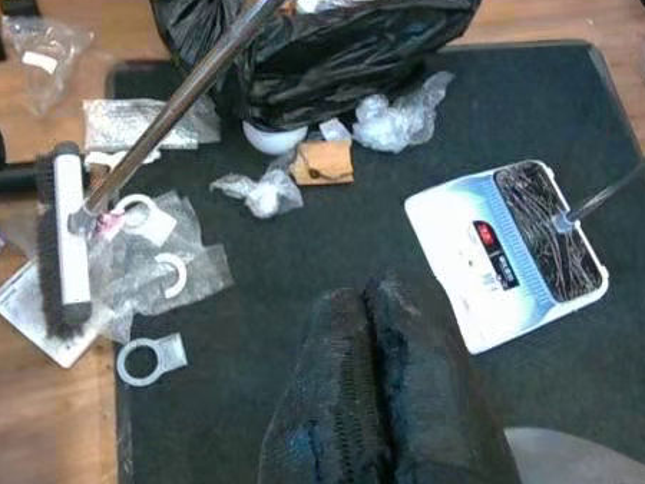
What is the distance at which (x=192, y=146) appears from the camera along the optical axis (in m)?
0.86

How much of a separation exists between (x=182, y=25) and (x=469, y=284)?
1.771 feet

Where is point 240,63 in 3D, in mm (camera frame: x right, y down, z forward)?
(-103, -227, 726)

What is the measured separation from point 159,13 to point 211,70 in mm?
318

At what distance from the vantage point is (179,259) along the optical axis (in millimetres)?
801

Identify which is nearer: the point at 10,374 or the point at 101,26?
the point at 10,374

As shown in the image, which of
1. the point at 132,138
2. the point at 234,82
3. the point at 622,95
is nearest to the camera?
the point at 234,82

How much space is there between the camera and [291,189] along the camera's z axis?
0.85 m

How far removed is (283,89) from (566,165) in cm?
50.9

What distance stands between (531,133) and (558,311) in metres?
0.32

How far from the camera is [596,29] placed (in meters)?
1.08

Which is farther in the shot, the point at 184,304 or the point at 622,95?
the point at 622,95

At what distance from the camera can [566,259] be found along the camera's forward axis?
0.84m

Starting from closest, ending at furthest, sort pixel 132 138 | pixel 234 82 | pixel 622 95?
pixel 234 82 → pixel 132 138 → pixel 622 95

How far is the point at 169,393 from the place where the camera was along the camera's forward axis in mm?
765

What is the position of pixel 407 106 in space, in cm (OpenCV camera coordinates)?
(13.9, -21.7, 91.2)

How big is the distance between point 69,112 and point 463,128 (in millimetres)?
623

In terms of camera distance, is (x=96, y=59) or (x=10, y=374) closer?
(x=10, y=374)

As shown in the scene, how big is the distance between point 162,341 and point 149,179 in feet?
0.77

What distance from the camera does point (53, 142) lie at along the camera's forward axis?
2.765 ft

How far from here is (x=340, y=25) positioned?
2.541ft

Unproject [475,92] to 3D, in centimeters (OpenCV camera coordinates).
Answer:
(26.7, -26.0, 98.2)

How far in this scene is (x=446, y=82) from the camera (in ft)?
3.10
